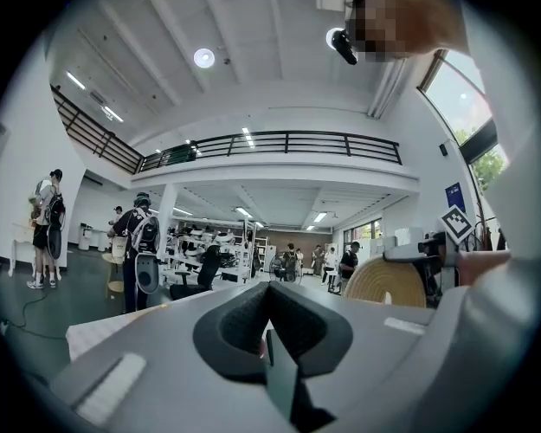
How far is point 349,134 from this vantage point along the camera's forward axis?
2341 millimetres

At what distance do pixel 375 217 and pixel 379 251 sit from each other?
156.7 cm

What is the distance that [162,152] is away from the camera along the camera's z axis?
3252mm

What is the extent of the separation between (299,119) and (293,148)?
5.201 ft

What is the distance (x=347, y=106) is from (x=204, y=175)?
4053 mm

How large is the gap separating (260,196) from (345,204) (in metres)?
2.621

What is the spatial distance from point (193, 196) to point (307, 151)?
3.701 m

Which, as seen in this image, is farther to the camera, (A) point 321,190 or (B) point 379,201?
(B) point 379,201

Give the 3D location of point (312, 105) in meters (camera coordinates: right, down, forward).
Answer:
(1.159, -3.044, 2.853)

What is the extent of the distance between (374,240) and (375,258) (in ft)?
11.585

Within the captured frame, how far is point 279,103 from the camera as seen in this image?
2.996m

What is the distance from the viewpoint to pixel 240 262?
204.6cm

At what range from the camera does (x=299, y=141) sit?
2.516 metres

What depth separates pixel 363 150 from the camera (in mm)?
2248

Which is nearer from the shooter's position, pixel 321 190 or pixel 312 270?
pixel 321 190

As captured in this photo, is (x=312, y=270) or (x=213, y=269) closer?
(x=213, y=269)

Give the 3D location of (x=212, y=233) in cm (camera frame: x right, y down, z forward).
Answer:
(-113.5, 33.1, 242.6)

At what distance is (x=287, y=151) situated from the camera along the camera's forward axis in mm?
2510

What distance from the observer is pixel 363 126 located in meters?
2.804

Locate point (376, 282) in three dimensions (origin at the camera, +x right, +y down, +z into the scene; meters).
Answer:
(0.201, 0.125, 0.191)

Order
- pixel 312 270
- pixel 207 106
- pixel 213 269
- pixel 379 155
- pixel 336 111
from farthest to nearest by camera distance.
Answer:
1. pixel 312 270
2. pixel 207 106
3. pixel 336 111
4. pixel 379 155
5. pixel 213 269

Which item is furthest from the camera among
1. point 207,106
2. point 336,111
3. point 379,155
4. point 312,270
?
point 312,270

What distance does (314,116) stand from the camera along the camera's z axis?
3.073 meters
